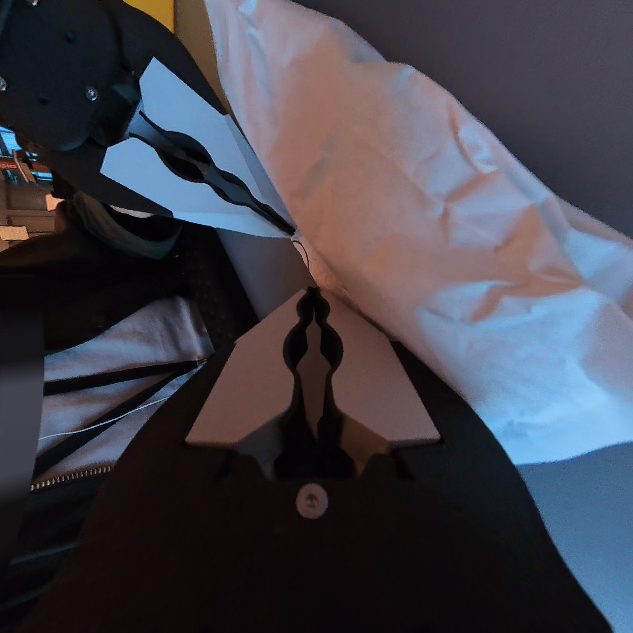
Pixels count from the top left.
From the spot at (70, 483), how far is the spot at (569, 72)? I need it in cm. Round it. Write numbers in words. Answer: Forty centimetres
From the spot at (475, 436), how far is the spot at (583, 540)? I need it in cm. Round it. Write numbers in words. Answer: Six centimetres
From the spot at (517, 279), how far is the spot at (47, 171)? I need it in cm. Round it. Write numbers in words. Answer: Four hundred ninety-six centimetres
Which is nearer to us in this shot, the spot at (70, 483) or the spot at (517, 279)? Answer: The spot at (517, 279)
